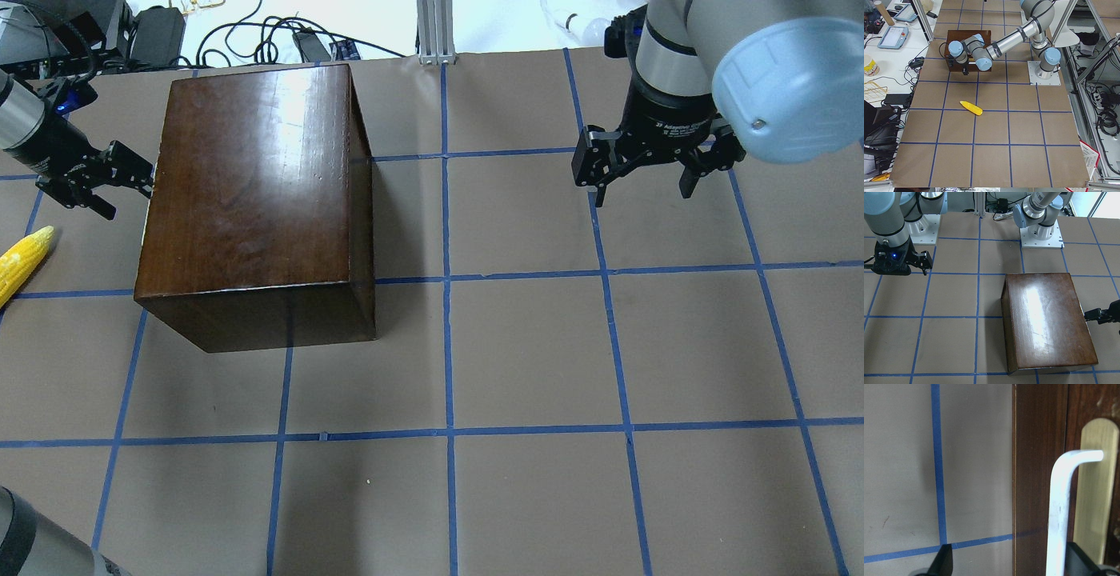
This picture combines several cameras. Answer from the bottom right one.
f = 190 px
Before approaching the white handle @ (x=1060, y=516), how far must I move horizontally and vertically to be lined up? Answer in a sentence.
Shift 3.4 centimeters right and 3.6 centimeters up.

Please report the distance between the lens and the white handle @ (x=1060, y=516). Answer in a sentence.
I'd say 12.8 centimeters.

